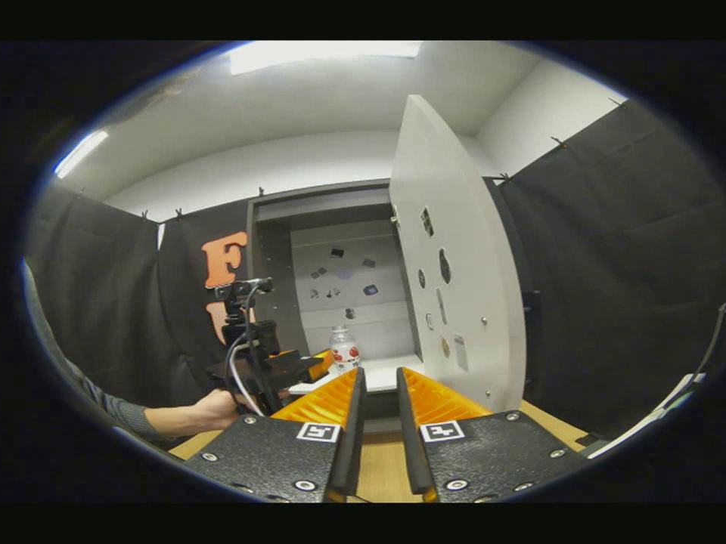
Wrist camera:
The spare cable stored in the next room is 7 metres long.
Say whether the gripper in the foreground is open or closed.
It is slightly open.
The surface at column 461, row 347 is less than 10 cm from camera, true? (yes/no)
No.
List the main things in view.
There is a cabinet with a white door, a glass jar with red decorations, dark curtains, orange letters, a person's hand holding a device, and a gripper with orange fingers.
Find the distance between the surface at column 288, row 177 and the bottle @ column 345, row 349. Reply in plain English.
It's about 150.7 cm.
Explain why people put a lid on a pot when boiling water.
A lid traps heat and steam, so the water boils faster.
depth of the door @ column 460, row 287
Reply in plain English.
The camera is 23.4 cm from the door @ column 460, row 287.
Tell me how far into the scene the bottle @ column 345, row 349 sits, measured from the camera. Reply in plain English.
The camera is 53.5 cm from the bottle @ column 345, row 349.
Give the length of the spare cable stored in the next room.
The spare cable is 7 metres long.
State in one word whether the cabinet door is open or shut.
Open
